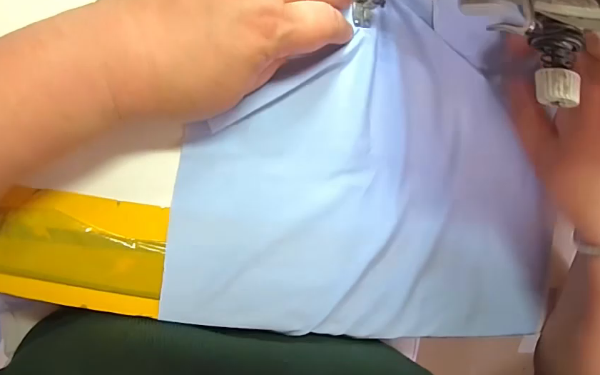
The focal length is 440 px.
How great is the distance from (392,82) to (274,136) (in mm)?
79

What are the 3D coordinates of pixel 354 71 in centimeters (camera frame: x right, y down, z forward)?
(3.3, -6.6, 24.5)

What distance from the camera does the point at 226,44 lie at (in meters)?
0.173

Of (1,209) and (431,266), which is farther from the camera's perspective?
(431,266)

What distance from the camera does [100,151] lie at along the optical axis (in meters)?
0.218

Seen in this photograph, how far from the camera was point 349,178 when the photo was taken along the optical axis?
0.251 m

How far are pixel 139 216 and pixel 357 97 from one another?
0.456ft

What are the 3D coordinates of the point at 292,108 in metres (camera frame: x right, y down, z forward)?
(-0.004, -0.044, 0.241)

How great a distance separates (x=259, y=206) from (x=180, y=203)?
0.043 metres

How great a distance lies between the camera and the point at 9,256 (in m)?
0.203

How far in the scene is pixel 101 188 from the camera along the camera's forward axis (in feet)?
0.719

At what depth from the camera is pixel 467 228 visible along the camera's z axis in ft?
0.895

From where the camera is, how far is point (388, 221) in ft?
0.843

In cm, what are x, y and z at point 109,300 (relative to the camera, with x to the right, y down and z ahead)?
(-10.3, 6.3, 22.0)

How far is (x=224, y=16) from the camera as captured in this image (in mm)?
171

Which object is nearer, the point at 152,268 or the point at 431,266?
the point at 152,268

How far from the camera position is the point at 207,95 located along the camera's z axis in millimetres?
183

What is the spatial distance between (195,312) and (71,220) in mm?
87

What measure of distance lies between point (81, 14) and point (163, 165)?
9.5cm

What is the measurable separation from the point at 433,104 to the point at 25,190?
24.6 centimetres
